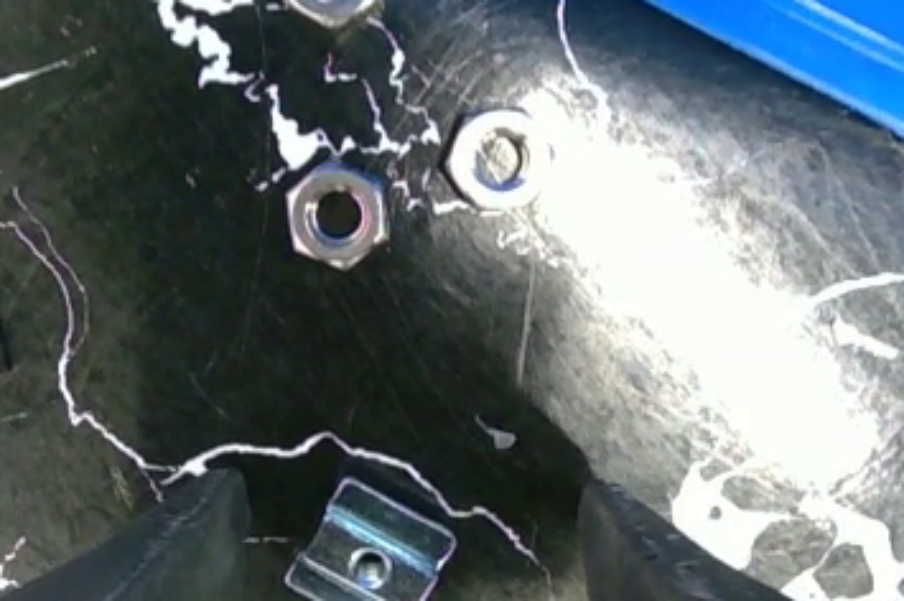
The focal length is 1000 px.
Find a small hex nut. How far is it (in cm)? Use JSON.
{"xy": [334, 207], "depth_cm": 14.3}
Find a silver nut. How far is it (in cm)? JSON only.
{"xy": [334, 3], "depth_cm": 13.4}
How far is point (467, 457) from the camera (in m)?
0.15
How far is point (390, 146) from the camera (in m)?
0.14
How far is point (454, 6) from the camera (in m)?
0.14
